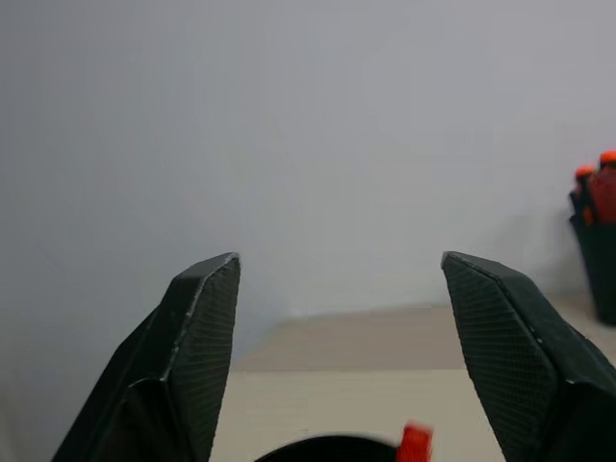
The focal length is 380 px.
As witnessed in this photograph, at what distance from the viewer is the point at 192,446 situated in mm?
65

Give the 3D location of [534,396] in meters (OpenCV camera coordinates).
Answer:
(0.037, 0.027, 0.062)

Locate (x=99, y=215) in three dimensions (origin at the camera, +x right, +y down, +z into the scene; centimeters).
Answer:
(-44.3, -3.5, 79.6)

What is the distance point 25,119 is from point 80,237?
289mm

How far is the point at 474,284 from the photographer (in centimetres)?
8.3

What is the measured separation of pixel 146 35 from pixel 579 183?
2.548 ft

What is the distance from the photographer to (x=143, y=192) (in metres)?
0.781

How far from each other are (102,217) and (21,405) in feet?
1.593

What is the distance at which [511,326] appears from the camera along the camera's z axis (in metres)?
0.068

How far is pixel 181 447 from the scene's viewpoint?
0.208ft

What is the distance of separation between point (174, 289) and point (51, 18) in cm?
96.0

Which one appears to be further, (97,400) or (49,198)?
(49,198)

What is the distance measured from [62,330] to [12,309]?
0.111 m

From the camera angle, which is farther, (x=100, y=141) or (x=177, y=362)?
(x=100, y=141)

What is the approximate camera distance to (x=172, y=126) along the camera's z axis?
75.0cm

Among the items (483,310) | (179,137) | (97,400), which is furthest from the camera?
(179,137)

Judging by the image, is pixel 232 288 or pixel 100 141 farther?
pixel 100 141

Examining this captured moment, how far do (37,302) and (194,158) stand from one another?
0.538 m

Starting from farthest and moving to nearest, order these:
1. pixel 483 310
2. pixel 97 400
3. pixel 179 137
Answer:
pixel 179 137
pixel 483 310
pixel 97 400

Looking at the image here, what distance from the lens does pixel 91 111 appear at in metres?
0.775

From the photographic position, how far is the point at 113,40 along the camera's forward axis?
2.471 feet

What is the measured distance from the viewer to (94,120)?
2.536 ft

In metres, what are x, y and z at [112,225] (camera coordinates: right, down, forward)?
(-0.416, -0.013, 0.797)
